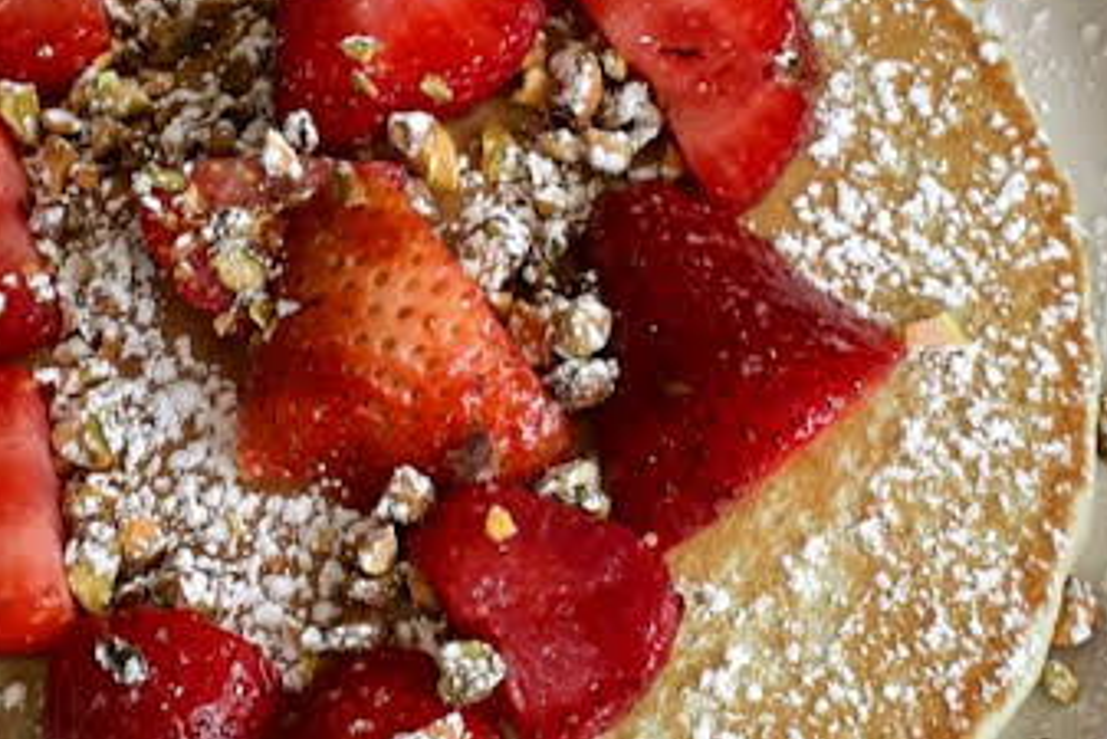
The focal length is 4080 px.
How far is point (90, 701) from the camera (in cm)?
49.5
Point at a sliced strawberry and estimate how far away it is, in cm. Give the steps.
Location: (714, 356)
Edge pixels: (688, 188), (727, 504)
Apparent size = sqrt((727 - 688)^2 + (504 - 188)^2) = 318 px
Real size: about 4.0 cm
Depth = focal length * real size / apparent size = 4080 * 4.0 / 318 = 51.3 cm
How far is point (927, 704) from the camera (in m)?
0.506
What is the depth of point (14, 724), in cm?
51.3
